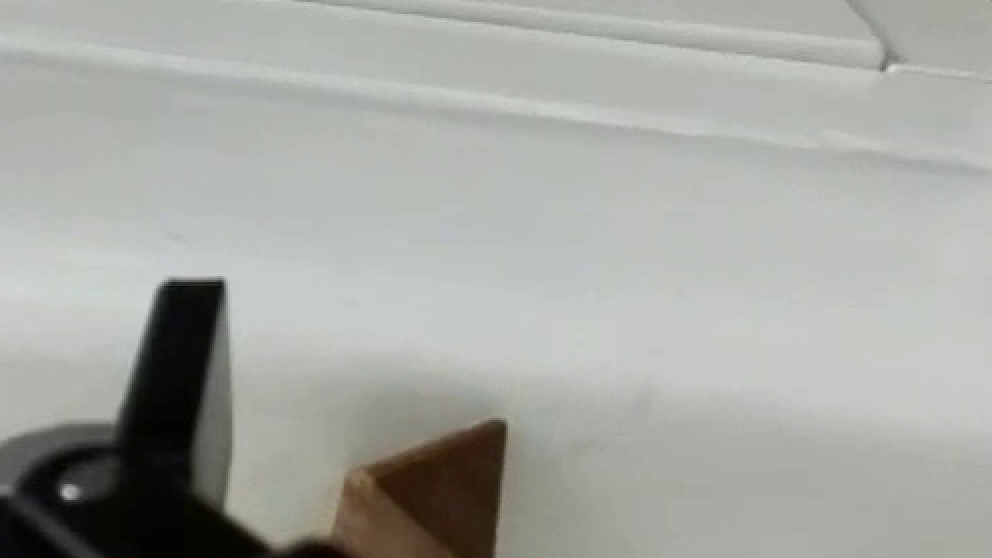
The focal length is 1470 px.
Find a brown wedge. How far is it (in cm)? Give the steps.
Pixel: (437, 511)
Edges: (335, 510), (496, 528)
Size in the image = √((496 - 335)² + (528 - 510)²) = 162 px
True size ≈ 2.2 cm
Distance = focal length · true size / size in the image = 1470 · 2.2 / 162 = 20.0 cm
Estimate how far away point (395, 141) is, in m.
0.261
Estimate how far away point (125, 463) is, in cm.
11.8
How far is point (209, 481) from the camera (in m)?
0.134
